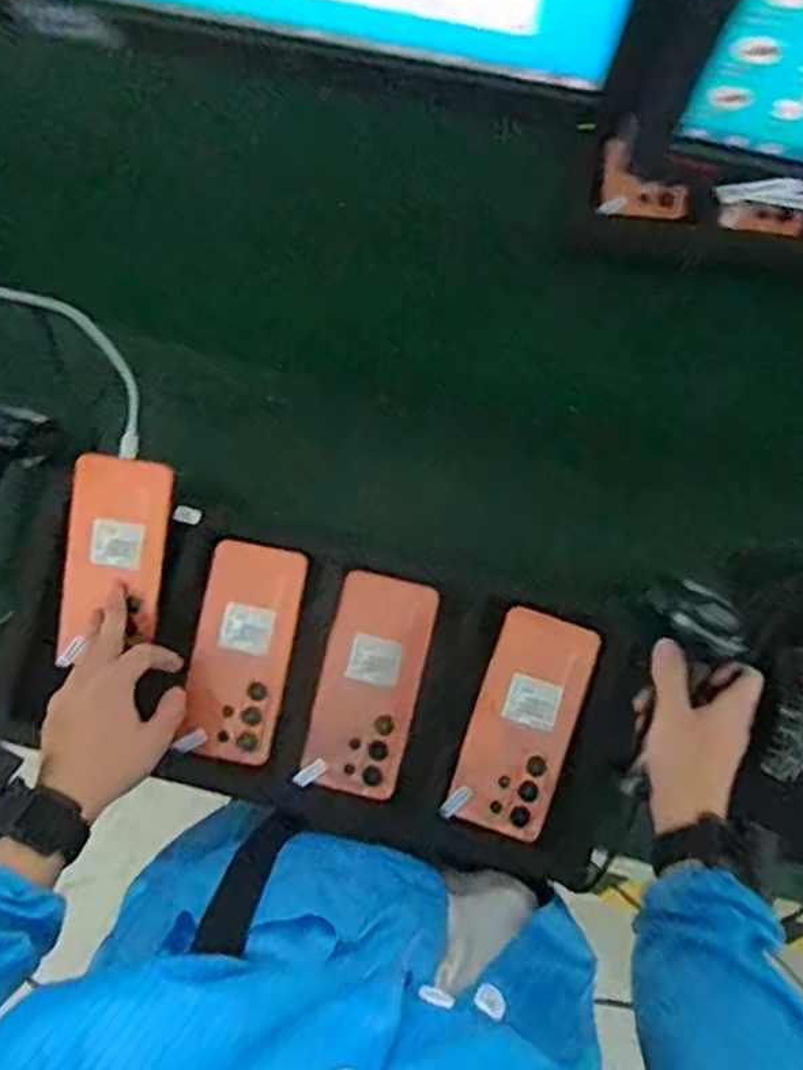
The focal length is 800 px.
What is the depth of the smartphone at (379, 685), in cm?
64.5
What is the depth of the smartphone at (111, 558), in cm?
65.2
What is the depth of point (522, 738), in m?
0.63
